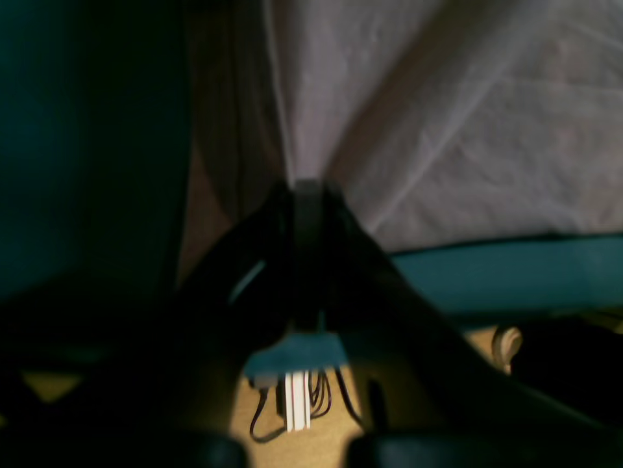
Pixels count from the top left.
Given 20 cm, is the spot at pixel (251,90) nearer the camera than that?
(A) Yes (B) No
(A) Yes
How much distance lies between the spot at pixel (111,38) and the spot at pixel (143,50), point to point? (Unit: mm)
11 mm.
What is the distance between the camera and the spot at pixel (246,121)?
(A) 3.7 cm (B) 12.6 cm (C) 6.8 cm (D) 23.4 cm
(B) 12.6 cm
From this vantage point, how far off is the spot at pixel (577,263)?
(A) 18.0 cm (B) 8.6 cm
(A) 18.0 cm
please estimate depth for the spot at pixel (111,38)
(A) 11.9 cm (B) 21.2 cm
(A) 11.9 cm
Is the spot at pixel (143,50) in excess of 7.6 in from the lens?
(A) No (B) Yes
(A) No
